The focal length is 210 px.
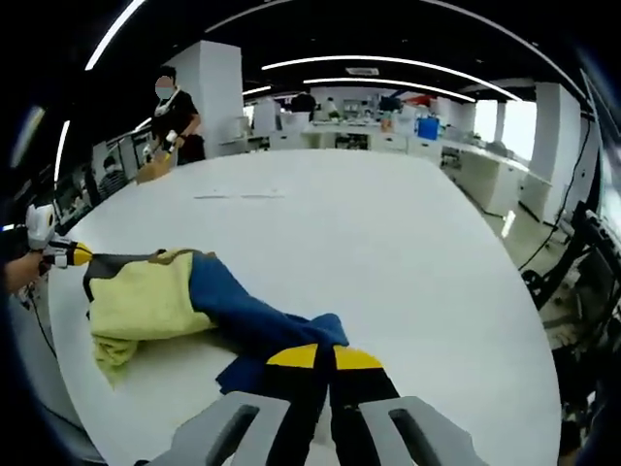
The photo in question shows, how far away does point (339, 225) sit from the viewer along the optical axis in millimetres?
337

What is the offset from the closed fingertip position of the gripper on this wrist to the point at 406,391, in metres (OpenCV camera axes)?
(0.059, 0.061, 0.001)

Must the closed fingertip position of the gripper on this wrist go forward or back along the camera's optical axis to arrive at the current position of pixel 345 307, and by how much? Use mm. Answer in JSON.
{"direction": "forward", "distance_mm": 79}

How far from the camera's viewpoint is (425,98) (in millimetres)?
4409

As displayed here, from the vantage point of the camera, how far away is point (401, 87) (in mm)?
4459

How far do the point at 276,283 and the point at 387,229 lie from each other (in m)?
0.199

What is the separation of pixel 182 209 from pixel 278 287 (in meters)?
0.414

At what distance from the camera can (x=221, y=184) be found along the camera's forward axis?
56.8 cm

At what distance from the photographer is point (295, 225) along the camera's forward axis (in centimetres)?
34.2

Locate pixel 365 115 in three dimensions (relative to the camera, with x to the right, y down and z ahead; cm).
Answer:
(136.5, -410.2, 519.6)

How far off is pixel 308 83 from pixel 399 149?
541.8 centimetres

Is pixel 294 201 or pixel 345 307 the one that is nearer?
pixel 345 307

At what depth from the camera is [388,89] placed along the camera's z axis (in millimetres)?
4661

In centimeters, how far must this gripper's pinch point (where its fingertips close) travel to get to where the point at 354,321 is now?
7.0

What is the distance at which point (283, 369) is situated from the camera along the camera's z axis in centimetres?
7.9

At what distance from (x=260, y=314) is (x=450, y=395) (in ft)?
0.574

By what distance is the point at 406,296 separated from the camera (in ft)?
0.697

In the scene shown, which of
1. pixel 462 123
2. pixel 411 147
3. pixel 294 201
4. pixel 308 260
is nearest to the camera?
pixel 308 260

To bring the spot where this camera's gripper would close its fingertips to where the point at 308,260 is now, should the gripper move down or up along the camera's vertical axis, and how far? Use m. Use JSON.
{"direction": "up", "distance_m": 0.041}

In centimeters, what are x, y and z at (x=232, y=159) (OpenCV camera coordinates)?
(-45.6, -46.8, 92.7)

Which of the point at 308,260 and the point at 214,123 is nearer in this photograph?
the point at 308,260

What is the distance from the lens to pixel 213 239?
12.69 inches

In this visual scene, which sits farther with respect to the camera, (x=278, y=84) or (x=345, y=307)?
(x=278, y=84)

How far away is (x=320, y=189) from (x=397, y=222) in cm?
21.0

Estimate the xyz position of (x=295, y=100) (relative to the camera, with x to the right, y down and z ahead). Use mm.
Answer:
(-530, -3179, 3524)

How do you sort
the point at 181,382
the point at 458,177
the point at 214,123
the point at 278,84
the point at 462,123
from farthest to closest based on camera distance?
the point at 278,84
the point at 462,123
the point at 458,177
the point at 214,123
the point at 181,382

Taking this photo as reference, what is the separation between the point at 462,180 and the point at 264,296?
11.596 ft
